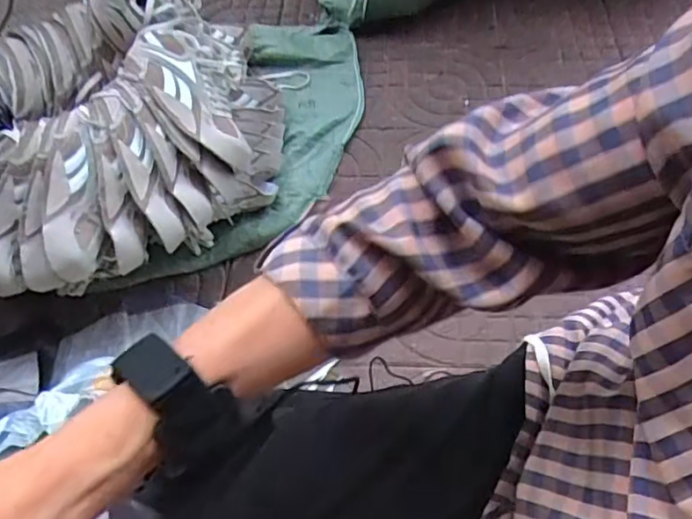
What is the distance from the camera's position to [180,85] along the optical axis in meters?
0.80

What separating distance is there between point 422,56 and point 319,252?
1047 mm

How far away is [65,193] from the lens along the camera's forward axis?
2.510 ft

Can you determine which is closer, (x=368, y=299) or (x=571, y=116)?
(x=571, y=116)

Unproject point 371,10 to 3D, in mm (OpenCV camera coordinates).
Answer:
(55, -521, 1250)

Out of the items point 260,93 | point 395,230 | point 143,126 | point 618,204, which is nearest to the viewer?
point 618,204

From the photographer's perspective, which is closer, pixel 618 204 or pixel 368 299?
pixel 618 204

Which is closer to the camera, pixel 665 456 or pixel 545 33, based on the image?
pixel 665 456

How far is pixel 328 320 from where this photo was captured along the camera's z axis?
26.6 centimetres

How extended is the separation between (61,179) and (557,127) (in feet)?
2.24

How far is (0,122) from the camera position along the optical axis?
0.80 metres

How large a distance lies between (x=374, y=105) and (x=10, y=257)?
67.3 centimetres

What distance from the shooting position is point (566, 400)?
366 mm

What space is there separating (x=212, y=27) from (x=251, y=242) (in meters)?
0.40

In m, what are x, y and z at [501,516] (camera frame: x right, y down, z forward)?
(0.100, 0.164, 0.379)

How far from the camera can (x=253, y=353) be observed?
0.25 metres

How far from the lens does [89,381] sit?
0.82 meters

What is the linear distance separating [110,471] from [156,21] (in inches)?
30.15

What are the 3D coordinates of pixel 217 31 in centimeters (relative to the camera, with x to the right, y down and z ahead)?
(-22.7, -40.7, 107.6)

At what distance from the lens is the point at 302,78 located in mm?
1210

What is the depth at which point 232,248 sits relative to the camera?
0.98m

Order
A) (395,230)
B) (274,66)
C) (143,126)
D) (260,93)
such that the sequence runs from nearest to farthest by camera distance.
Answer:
1. (395,230)
2. (143,126)
3. (260,93)
4. (274,66)

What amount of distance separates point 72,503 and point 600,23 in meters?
1.41
